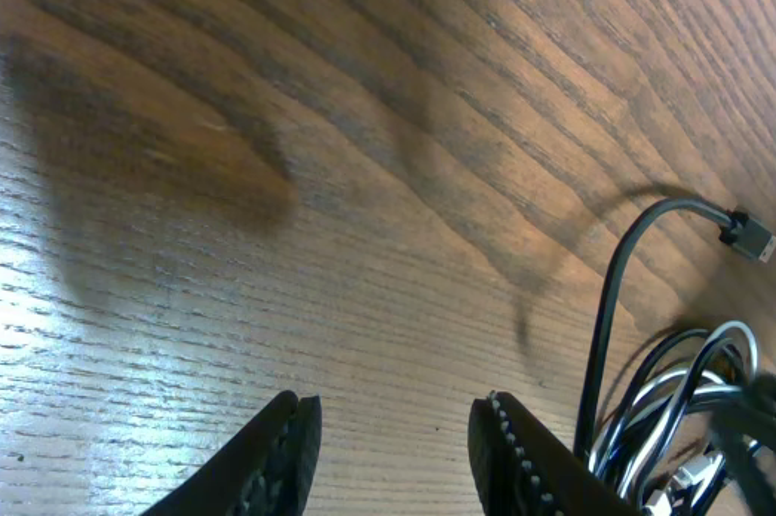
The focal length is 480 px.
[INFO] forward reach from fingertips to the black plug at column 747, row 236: 12.5 centimeters
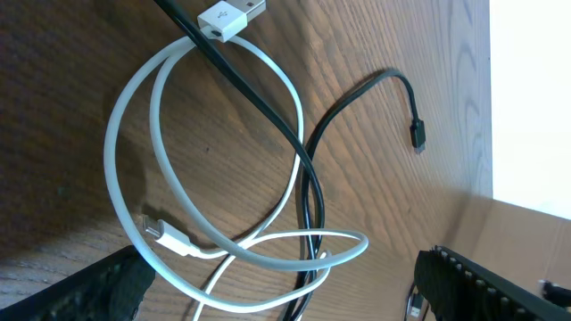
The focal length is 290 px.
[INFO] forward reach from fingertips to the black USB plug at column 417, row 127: 20.2 centimeters
